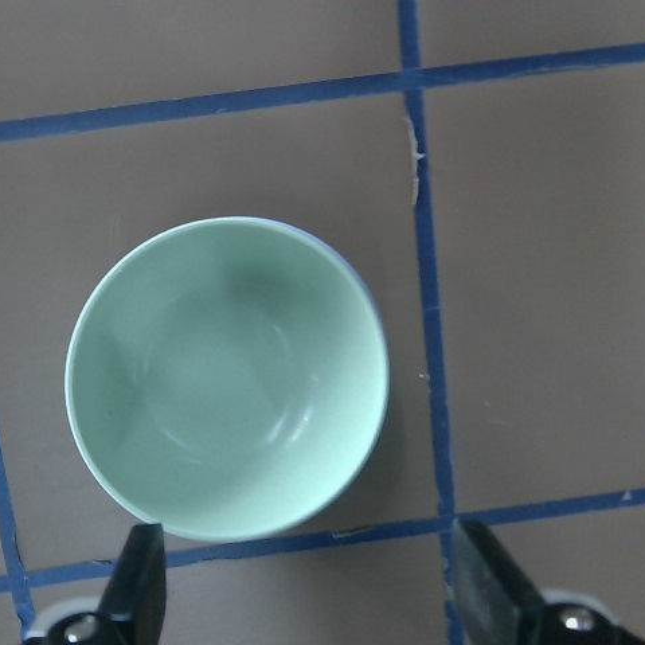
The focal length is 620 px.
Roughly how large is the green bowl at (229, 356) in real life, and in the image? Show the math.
Actual size ≈ 14.0 cm
Opposite edges: (65, 399), (387, 359)
Size in pixels = √((387 - 65)² + (399 - 359)²) = 324 px
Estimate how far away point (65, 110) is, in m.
0.31
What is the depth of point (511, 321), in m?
0.33
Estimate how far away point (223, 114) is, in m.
0.32
